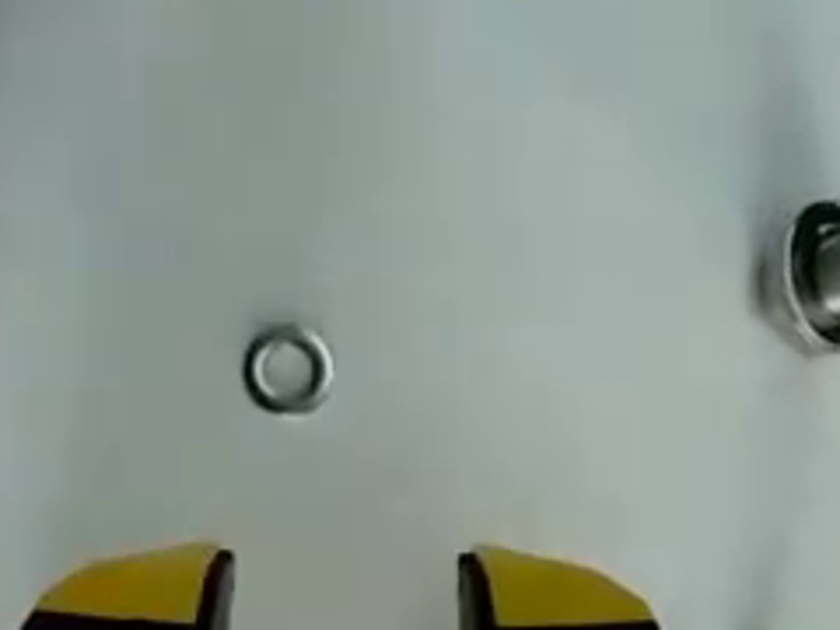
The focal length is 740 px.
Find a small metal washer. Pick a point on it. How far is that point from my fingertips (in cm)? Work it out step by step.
Where the fingertips would meet: pixel (337, 569), depth ≈ 12.5 cm
Small metal washer: pixel (306, 397), depth ≈ 15.4 cm
Ahead = object depth − fingertip depth = 15.4 − 12.5 = 2.9 cm
Right of the fingertips ≈ -0.6 cm
Down from the fingertips ≈ -2.7 cm
Straight-line distance = √(ahead² + right² + down²) = √(2.9² + (-0.6)² + (-2.7)²) = 4.0 cm
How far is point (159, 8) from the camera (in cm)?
18.4
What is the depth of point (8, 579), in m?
0.143
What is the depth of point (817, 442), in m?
0.145
